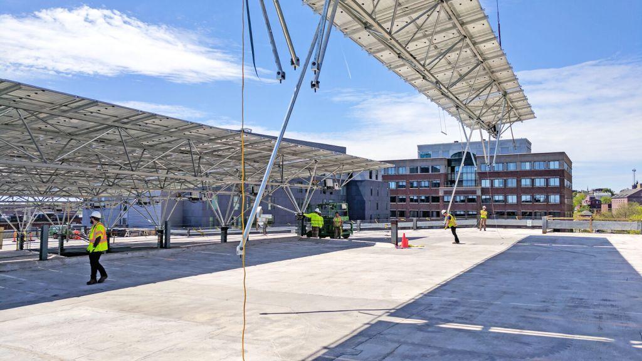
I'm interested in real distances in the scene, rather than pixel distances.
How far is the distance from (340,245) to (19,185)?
66.8 feet

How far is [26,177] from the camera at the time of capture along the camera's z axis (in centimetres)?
2722

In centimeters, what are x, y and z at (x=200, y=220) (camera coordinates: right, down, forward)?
(-1423, 472, 5103)

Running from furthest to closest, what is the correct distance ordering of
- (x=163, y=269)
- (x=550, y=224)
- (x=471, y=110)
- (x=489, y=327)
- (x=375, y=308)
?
(x=550, y=224)
(x=471, y=110)
(x=163, y=269)
(x=375, y=308)
(x=489, y=327)

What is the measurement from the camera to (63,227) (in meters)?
30.0

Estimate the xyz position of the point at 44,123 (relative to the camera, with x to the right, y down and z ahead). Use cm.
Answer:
(-1042, -214, 1623)

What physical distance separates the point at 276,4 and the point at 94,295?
26.7 ft

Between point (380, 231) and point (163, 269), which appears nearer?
point (163, 269)

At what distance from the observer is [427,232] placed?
3412 centimetres

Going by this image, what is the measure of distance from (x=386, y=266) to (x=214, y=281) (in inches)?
238

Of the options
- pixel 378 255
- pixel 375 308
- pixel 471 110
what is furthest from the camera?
pixel 471 110

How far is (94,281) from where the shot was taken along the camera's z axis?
39.9ft

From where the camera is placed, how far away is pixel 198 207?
50.9 metres

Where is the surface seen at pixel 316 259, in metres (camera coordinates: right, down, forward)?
(-0.17, 3.23, 17.52)

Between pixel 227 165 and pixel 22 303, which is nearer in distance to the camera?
pixel 22 303

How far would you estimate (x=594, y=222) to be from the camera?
32.3m

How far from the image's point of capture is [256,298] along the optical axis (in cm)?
999

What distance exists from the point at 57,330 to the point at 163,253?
12.7 meters

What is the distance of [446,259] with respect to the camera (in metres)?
17.0

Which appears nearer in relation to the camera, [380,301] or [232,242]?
[380,301]

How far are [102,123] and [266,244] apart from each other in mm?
11791

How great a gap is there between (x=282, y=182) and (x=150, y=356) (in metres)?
19.4

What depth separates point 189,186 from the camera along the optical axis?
107 feet
